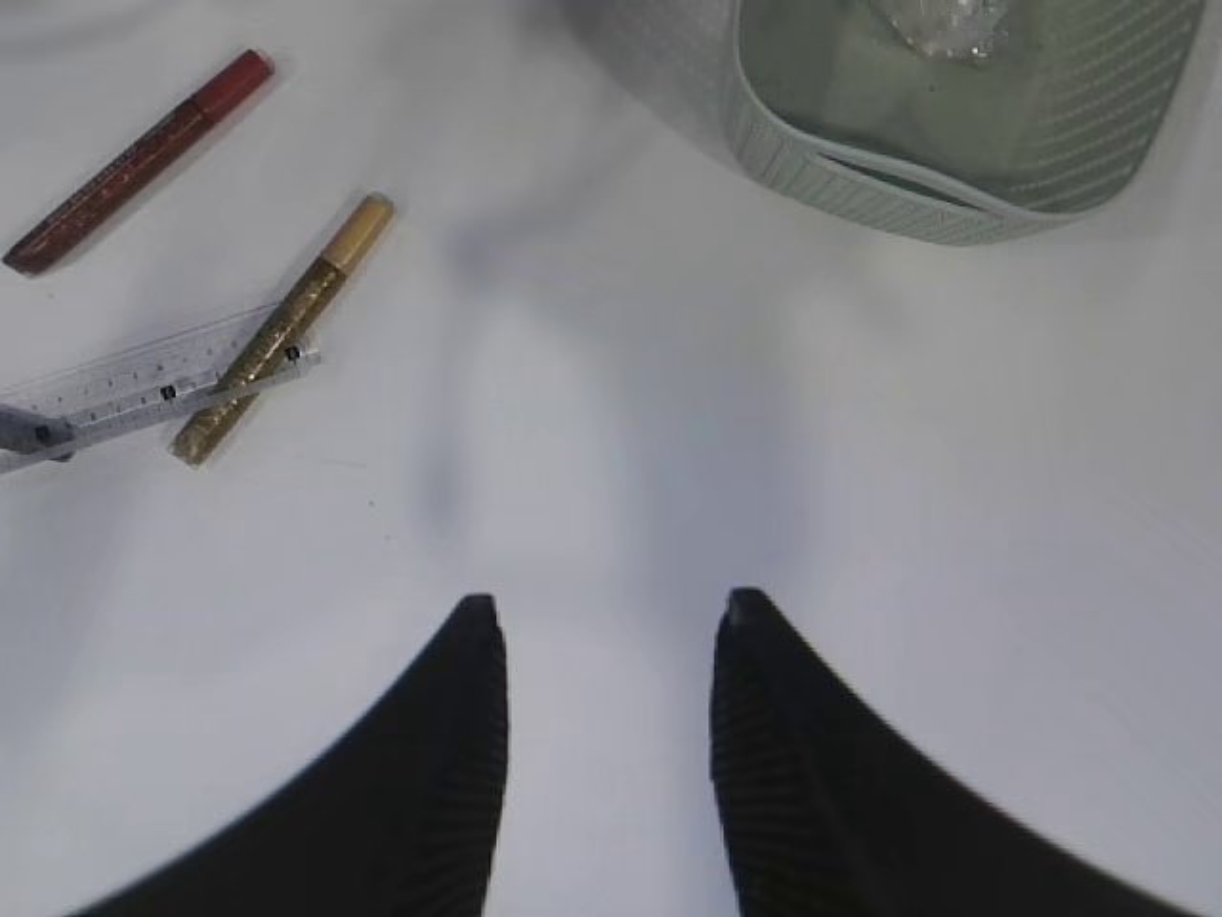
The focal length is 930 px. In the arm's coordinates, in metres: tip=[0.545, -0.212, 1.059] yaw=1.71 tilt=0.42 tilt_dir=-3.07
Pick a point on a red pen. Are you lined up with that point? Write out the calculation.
Red pen: at (140, 161)
Spot straight below the gripper: (571, 480)
Gap right in the image: about -0.175 m
Gap up in the image: about 0.129 m
Image right, in the arm's axes = (cos(yaw), sin(yaw)) = (cos(1.71), sin(1.71)) = (-0.139, 0.990)
Image up, in the arm's axes = (-sin(yaw), cos(yaw)) = (-0.990, -0.139)
Move = gap right * image right + gap up * image up = -0.175 * (-0.139, 0.990) + 0.129 * (-0.990, -0.139) = (-0.103, -0.191) m
New position = tip + move = (0.545, -0.212) + (-0.103, -0.191) = (0.442, -0.403) m
Distance to move = sqrt((-0.103)^2 + (-0.191)^2) = 0.217 m
Lined up (within 0.02 m)? 0.217 >= 0.02, so no
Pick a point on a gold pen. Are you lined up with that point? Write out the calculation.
Gold pen: at (283, 325)
Spot straight below the gripper: (571, 480)
Gap right in the image: about -0.115 m
Gap up in the image: about 0.063 m
Image right, in the arm's axes = (cos(yaw), sin(yaw)) = (cos(1.71), sin(1.71)) = (-0.139, 0.990)
Image up, in the arm's axes = (-sin(yaw), cos(yaw)) = (-0.990, -0.139)
Move = gap right * image right + gap up * image up = -0.115 * (-0.139, 0.990) + 0.063 * (-0.990, -0.139) = (-0.046, -0.123) m
New position = tip + move = (0.545, -0.212) + (-0.046, -0.123) = (0.499, -0.335) m
Distance to move = sqrt((-0.046)^2 + (-0.123)^2) = 0.131 m
Lined up (within 0.02 m)? 0.131 >= 0.02, so no
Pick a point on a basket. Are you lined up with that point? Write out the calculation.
Basket: at (917, 172)
Spot straight below the gripper: (571, 480)
Gap right in the image: about 0.111 m
Gap up in the image: about 0.105 m
Image right, in the arm's axes = (cos(yaw), sin(yaw)) = (cos(1.71), sin(1.71)) = (-0.139, 0.990)
Image up, in the arm's axes = (-sin(yaw), cos(yaw)) = (-0.990, -0.139)
Move = gap right * image right + gap up * image up = 0.111 * (-0.139, 0.990) + 0.105 * (-0.990, -0.139) = (-0.119, 0.095) m
New position = tip + move = (0.545, -0.212) + (-0.119, 0.095) = (0.426, -0.117) m
Distance to move = sqrt((-0.119)^2 + 0.095^2) = 0.152 m
Lined up (within 0.02 m)? 0.152 >= 0.02, so no
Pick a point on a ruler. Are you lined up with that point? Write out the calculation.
Ruler: at (144, 383)
Spot straight below the gripper: (571, 480)
Gap right in the image: about -0.173 m
Gap up in the image: about 0.039 m
Image right, in the arm's axes = (cos(yaw), sin(yaw)) = (cos(1.71), sin(1.71)) = (-0.139, 0.990)
Image up, in the arm's axes = (-sin(yaw), cos(yaw)) = (-0.990, -0.139)
Move = gap right * image right + gap up * image up = -0.173 * (-0.139, 0.990) + 0.039 * (-0.990, -0.139) = (-0.015, -0.177) m
New position = tip + move = (0.545, -0.212) + (-0.015, -0.177) = (0.530, -0.389) m
Distance to move = sqrt((-0.015)^2 + (-0.177)^2) = 0.178 m
Lined up (within 0.02 m)? 0.178 >= 0.02, so no
